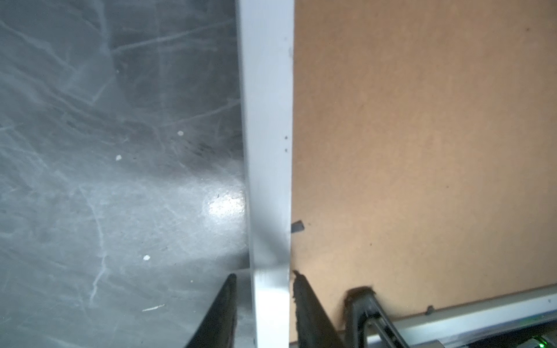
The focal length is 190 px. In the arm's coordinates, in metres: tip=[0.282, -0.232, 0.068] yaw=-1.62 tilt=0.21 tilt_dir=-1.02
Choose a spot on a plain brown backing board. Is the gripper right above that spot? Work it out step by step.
Plain brown backing board: pixel (424, 180)
Spot straight below the gripper: (253, 220)
Error right in the image ≈ 0.104 m
Error up in the image ≈ 0.036 m
Image right, in the arm's axes = (cos(yaw), sin(yaw)) = (cos(-1.62), sin(-1.62)) = (-0.049, -0.999)
Image up, in the arm's axes = (-sin(yaw), cos(yaw)) = (0.999, -0.049)
Move = error right × image right + error up × image up = 0.104 × (-0.049, -0.999) + 0.036 × (0.999, -0.049) = (0.031, -0.106) m
New position = tip + move = (0.282, -0.232) + (0.031, -0.106) = (0.313, -0.338) m
Length of the move = √(0.031² + (-0.106)²) = 0.110 m
Lined up (within 0.02 m)? 0.110 ≥ 0.02, so no
